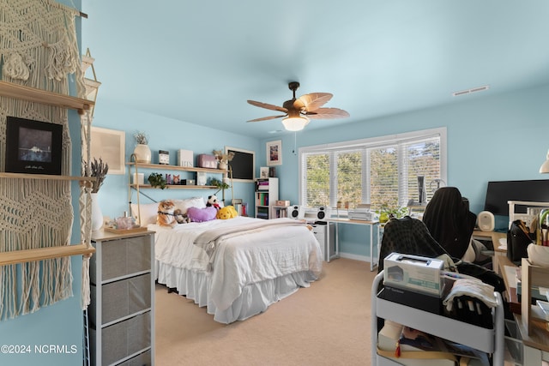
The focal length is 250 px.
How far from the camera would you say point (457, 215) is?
7.12 feet

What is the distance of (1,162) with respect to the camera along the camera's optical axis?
99 cm

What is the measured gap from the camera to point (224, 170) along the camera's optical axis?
16.0 feet

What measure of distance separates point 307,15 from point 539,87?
3.12m

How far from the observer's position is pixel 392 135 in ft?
13.3

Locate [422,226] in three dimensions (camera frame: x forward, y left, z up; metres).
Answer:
(1.48, -0.88, -0.26)

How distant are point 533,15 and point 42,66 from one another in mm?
2910

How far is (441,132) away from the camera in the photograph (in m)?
3.59

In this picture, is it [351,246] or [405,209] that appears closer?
[405,209]

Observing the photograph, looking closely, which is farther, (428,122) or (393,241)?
(428,122)

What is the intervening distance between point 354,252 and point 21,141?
450cm

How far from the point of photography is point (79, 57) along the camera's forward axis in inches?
47.7

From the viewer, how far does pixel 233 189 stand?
5262 mm

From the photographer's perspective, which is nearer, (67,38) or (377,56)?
(67,38)

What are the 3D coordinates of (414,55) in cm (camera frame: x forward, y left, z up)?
(222, -125, 114)

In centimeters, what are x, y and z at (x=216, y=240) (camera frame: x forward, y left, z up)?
(252, 58, -58)

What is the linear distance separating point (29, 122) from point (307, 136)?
448 centimetres

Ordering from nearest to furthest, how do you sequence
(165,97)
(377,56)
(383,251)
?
(383,251) < (377,56) < (165,97)

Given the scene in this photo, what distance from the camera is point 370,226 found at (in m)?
4.15

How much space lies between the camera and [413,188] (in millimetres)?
3922

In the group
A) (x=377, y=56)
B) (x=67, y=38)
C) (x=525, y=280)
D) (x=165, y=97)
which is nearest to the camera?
(x=525, y=280)

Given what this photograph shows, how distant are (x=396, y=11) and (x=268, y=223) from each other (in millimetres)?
2453

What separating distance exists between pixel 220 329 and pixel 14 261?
1753mm
